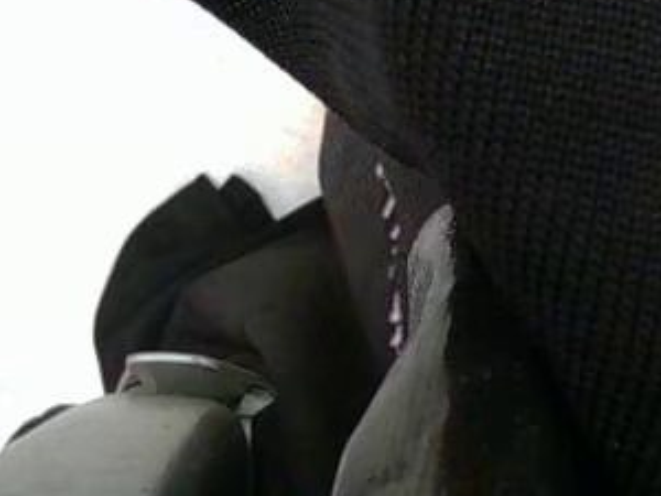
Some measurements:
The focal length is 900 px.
Of pixel [82, 201] and pixel [483, 25], the lower depth value goes to pixel [483, 25].
The camera is separated from pixel [549, 117] by 2 inches.
The estimated depth of pixel [631, 446] from the camera is 2 inches.
Relative to the camera, pixel [58, 382] sits at a depth of 26 inches.
Relative to the camera, pixel [56, 76] sits at a depth of 25 inches.
From where the picture was taken, pixel [203, 232] is about 24 inches away.
